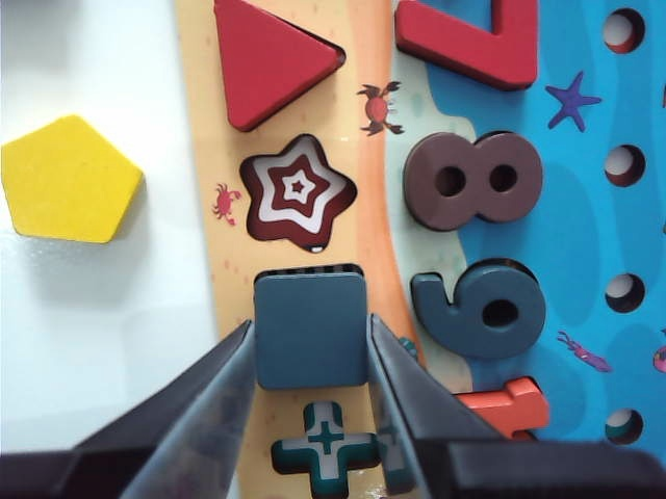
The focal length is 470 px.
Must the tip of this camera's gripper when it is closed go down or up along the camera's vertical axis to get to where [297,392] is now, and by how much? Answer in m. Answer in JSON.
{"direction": "down", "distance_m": 0.021}

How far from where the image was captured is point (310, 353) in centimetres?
13.2

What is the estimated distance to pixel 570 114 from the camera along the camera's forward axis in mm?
138

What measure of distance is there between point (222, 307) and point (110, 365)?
37 millimetres

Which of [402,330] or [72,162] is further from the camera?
[402,330]

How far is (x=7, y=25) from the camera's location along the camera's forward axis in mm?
128

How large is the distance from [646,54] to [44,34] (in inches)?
6.68

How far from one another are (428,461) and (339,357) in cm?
6.2

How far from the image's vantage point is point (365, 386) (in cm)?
15.0

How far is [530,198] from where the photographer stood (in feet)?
0.441

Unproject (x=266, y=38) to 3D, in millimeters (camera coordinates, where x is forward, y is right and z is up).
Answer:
(128, -20, 56)

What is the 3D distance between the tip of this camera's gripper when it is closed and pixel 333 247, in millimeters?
26

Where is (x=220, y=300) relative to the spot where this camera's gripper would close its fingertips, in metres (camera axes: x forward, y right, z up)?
(0.008, -0.028, 0.008)

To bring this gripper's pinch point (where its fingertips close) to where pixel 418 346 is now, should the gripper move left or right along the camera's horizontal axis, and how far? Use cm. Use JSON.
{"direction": "right", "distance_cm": 3.3}

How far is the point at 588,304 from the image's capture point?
0.147m

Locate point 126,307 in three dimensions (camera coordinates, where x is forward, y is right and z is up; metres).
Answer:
(0.143, -0.064, -0.017)

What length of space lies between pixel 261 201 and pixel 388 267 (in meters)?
0.044

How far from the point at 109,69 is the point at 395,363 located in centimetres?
11.3

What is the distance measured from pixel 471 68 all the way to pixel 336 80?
0.037m

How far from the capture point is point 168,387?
0.332ft

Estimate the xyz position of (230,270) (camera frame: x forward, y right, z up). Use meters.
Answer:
(0.144, -0.033, -0.007)

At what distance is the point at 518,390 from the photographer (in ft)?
0.474

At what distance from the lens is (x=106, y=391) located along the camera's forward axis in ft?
0.471
